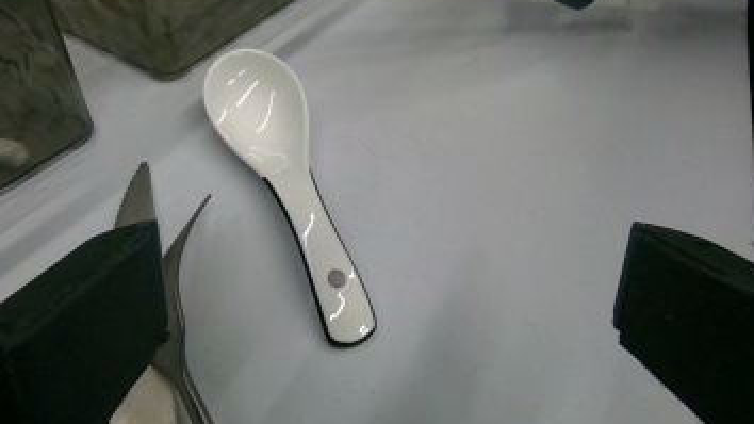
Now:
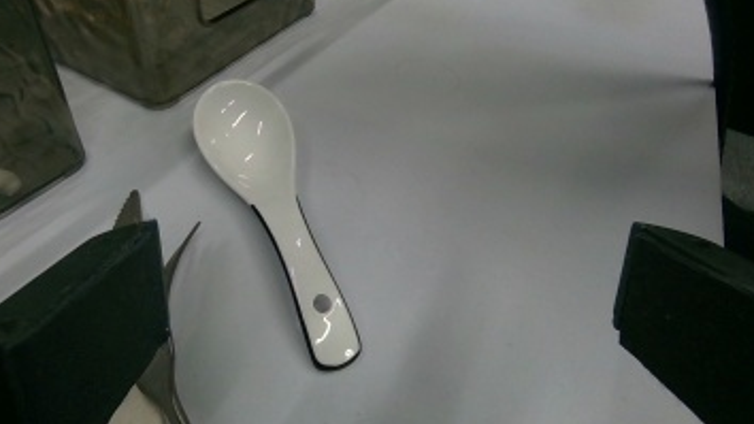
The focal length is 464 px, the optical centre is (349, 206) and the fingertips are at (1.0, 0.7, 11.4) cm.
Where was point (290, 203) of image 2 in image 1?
[303, 176]
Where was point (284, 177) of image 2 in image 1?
[297, 150]
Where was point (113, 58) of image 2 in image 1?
[121, 27]
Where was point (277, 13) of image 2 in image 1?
out of view
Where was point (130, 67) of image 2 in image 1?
[139, 36]
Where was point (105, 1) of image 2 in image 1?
out of view
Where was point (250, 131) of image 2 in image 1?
[261, 102]
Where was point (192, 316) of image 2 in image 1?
[203, 291]
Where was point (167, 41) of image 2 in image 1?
[176, 10]
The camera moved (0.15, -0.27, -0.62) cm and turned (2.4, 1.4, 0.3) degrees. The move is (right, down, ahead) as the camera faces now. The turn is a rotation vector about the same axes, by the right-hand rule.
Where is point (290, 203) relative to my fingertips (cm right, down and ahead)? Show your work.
Same point in image 1: (303, 176)
Lens distortion: small
Corrected for the turn = (303, 176) rotated by (-2.4, -1.4, -0.3) degrees = (292, 196)
Shift in y = 196 - 203 = -7 px, too small to triangulate
Estimated depth ~ 19.3 cm
Right of the camera = (x - centre x) * depth / focal length = (290 - 349) * 19.3 / 464 = -2.5 cm
Down from the camera = (y - centre y) * depth / focal length = (203 - 206) * 19.3 / 464 = -0.1 cm
From the fingertips = (right, down, depth) - fingertips = (-2.5, -0.1, 19.3) - (1.0, 0.7, 11.4) = (-3.5, -0.8, 7.9) cm
Between the fingers? no
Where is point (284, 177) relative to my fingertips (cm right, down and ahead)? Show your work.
Same point in image 1: (297, 150)
Lens distortion: small
Corrected for the turn = (297, 150) rotated by (-2.4, -1.4, -0.3) degrees = (285, 170)
Shift in y = 170 - 177 = -7 px, too small to triangulate
Estimated depth ~ 20.1 cm
Right of the camera = (x - centre x) * depth / focal length = (284 - 349) * 20.1 / 464 = -2.8 cm
Down from the camera = (y - centre y) * depth / focal length = (177 - 206) * 20.1 / 464 = -1.3 cm
From the fingertips = (right, down, depth) - fingertips = (-2.8, -1.3, 20.1) - (1.0, 0.7, 11.4) = (-3.8, -2.0, 8.7) cm
Between the fingers? no
